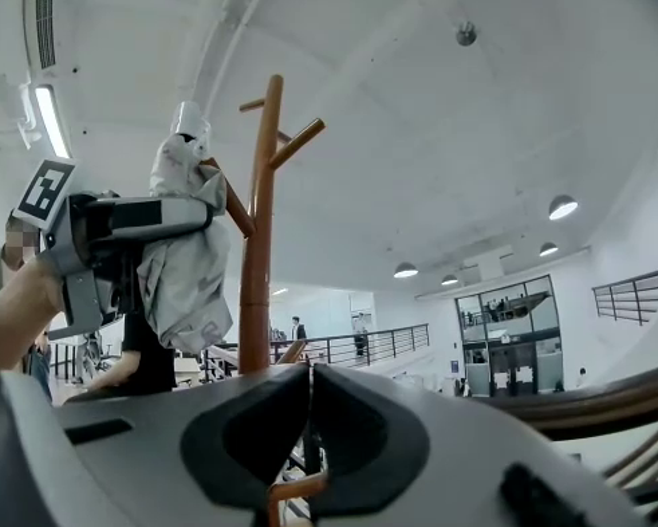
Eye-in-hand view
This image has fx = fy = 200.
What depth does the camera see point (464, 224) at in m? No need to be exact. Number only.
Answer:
4.8
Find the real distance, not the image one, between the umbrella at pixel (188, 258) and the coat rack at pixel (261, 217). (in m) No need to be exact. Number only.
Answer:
0.1
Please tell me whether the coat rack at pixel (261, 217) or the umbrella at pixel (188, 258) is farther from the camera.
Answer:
coat rack
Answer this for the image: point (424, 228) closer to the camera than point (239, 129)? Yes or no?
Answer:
no
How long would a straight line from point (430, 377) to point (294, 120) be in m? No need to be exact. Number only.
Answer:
8.4
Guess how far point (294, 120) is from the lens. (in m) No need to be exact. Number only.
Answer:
2.3
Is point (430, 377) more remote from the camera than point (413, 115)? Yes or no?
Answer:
yes
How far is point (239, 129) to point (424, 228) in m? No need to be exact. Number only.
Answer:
4.5
